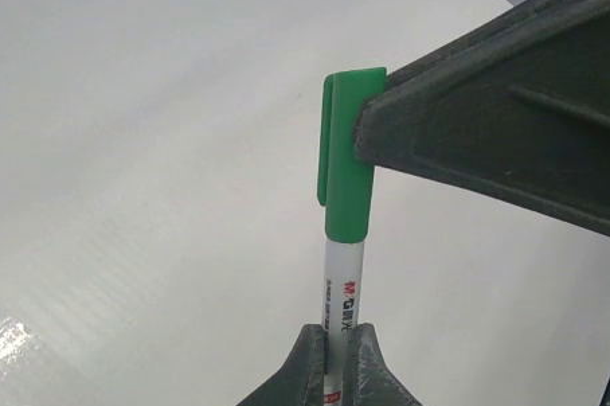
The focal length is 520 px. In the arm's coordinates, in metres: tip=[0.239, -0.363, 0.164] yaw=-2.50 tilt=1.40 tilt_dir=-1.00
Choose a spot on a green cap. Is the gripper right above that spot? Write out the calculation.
Green cap: pixel (345, 179)
Where the gripper would land: (340, 335)
Error right in the image ≈ -0.012 m
Error up in the image ≈ 0.022 m
Image right, in the arm's axes = (cos(yaw), sin(yaw)) = (cos(-2.50), sin(-2.50)) = (-0.801, -0.598)
Image up, in the arm's axes = (-sin(yaw), cos(yaw)) = (0.598, -0.801)
Move = error right × image right + error up × image up = -0.012 × (-0.801, -0.598) + 0.022 × (0.598, -0.801) = (0.023, -0.010) m
New position = tip + move = (0.239, -0.363) + (0.023, -0.010) = (0.262, -0.373) m
Distance to move = √(0.023² + (-0.010)²) = 0.025 m
Lined up (within 0.02 m)? 0.025 ≥ 0.02, so no
